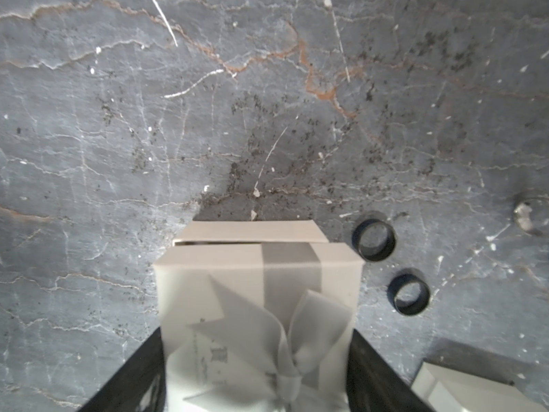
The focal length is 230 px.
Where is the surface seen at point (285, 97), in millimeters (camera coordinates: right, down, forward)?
(5, -53, 121)

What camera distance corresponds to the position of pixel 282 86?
0.119 meters

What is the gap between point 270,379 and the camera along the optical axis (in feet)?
0.255

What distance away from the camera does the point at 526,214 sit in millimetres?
145

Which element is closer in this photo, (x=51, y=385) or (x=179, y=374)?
(x=179, y=374)

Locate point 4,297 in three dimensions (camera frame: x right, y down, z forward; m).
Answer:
(-0.163, 0.052, 0.129)

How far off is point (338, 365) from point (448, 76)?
0.461 feet

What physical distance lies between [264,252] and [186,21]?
0.360 ft

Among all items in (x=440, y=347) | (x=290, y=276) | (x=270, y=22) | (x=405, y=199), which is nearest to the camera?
(x=290, y=276)

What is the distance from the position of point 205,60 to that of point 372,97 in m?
0.088

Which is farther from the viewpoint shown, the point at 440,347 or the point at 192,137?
the point at 440,347

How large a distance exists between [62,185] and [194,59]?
95 mm

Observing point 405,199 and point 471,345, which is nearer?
point 405,199

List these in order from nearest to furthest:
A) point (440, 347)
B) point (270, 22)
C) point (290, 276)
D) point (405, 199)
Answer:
point (290, 276) → point (270, 22) → point (405, 199) → point (440, 347)

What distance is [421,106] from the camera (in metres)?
0.128

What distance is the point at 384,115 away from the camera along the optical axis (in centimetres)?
12.7

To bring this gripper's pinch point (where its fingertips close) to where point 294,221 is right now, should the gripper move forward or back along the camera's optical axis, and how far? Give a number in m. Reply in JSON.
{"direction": "forward", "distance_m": 0.038}

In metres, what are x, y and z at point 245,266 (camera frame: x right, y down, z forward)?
(-0.010, 0.018, 0.074)

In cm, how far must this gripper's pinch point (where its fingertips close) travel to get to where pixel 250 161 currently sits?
8.0

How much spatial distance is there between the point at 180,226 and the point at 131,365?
0.070m

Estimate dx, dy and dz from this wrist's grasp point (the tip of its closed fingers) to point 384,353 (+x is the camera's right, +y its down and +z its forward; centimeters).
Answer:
(7.9, 4.1, 6.4)

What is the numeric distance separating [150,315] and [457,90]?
0.212 m

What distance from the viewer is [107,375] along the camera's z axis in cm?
14.6

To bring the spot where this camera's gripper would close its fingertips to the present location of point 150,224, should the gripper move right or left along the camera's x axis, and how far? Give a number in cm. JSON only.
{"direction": "left", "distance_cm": 6.6}

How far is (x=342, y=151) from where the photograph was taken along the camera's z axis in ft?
0.423

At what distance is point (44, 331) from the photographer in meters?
0.136

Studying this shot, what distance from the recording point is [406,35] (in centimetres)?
12.0
